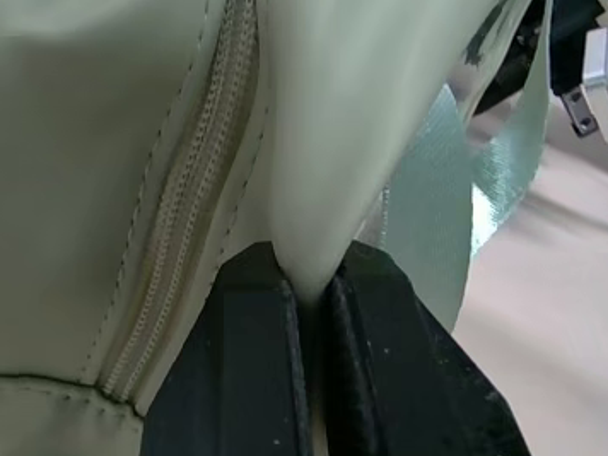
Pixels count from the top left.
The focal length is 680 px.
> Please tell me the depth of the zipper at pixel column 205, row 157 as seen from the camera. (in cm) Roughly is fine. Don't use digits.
Ten centimetres
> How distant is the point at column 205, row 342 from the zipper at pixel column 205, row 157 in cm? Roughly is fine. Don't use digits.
Four centimetres
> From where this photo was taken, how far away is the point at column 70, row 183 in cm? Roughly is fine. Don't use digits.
Eleven centimetres
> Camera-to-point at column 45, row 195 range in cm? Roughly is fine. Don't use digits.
Eleven centimetres
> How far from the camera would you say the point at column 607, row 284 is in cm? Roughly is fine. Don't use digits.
Thirty-three centimetres
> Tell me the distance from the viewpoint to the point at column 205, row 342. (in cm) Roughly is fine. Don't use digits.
Seven centimetres
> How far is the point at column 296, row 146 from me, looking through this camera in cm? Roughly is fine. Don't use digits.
Nine centimetres
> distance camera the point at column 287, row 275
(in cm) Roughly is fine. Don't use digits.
Eight centimetres
